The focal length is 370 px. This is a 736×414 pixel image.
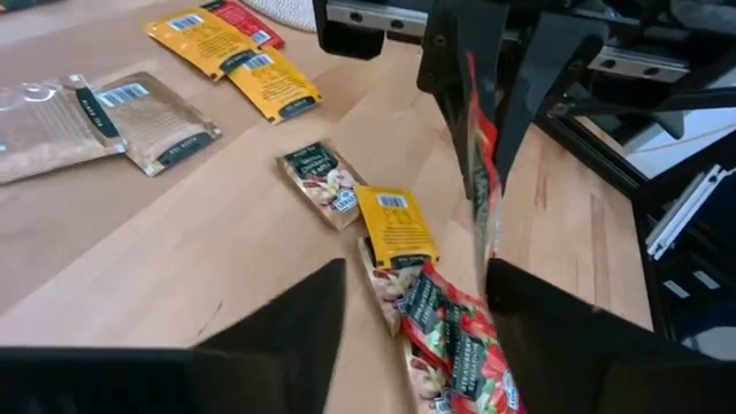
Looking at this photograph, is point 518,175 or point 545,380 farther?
point 518,175

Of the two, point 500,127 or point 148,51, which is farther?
point 148,51

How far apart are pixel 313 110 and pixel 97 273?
0.218 meters

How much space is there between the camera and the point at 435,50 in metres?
0.174

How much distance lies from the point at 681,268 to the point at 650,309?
0.245 meters

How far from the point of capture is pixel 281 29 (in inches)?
15.54

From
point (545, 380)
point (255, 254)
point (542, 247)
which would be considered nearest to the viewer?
point (545, 380)

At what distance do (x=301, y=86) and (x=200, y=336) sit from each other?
23.4 cm

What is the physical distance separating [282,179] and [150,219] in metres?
0.096

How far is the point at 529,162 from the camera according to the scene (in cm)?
50.1

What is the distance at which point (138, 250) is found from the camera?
21.1 centimetres

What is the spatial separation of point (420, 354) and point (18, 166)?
26.0 centimetres

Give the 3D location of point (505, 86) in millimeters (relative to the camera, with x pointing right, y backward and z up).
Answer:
(61, -168, 56)

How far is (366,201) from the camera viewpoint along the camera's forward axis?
306 millimetres

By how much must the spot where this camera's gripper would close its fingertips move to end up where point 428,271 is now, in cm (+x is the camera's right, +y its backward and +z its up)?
(3.4, -17.7, -2.8)

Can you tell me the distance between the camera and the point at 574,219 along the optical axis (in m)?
0.476

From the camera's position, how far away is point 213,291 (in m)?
0.219

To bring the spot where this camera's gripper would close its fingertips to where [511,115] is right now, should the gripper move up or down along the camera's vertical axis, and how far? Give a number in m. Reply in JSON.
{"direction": "up", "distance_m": 0.059}

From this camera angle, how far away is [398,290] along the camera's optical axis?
0.901ft

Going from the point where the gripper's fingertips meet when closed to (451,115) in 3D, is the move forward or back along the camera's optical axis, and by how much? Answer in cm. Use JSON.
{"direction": "forward", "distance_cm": 8.0}

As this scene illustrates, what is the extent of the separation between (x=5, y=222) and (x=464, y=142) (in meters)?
0.232

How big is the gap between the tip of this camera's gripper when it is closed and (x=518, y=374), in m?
0.041

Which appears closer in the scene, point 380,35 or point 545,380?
point 545,380

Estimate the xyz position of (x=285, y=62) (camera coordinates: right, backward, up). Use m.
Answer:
(-0.082, -0.354, 0.141)

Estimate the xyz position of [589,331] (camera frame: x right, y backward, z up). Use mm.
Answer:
(37, -63, -21)

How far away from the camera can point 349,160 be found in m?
0.335

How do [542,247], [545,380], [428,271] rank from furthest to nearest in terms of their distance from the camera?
[542,247] > [428,271] > [545,380]
